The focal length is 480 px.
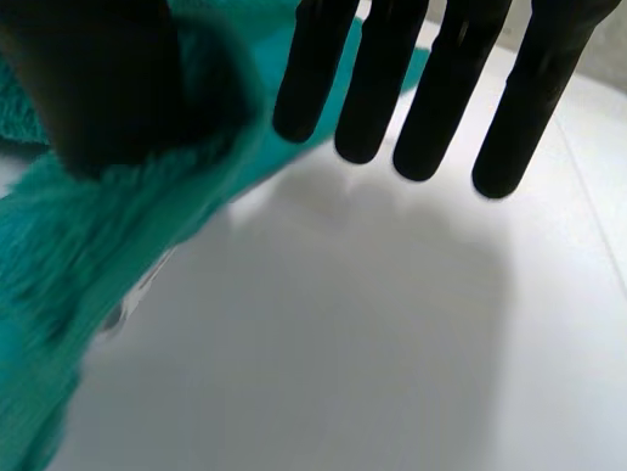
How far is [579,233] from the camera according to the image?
231 millimetres

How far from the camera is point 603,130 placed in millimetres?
368

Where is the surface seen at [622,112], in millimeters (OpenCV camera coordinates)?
(303, -120, 452)

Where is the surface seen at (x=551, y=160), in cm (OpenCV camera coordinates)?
(15.0, -4.7, 29.4)

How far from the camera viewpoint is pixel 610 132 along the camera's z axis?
369 mm

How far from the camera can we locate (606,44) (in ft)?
1.661

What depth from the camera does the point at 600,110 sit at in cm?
43.6

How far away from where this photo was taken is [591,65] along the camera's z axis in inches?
20.57

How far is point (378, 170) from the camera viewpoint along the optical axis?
227 mm

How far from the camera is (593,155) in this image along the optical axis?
0.321 metres

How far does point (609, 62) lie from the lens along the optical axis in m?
0.516
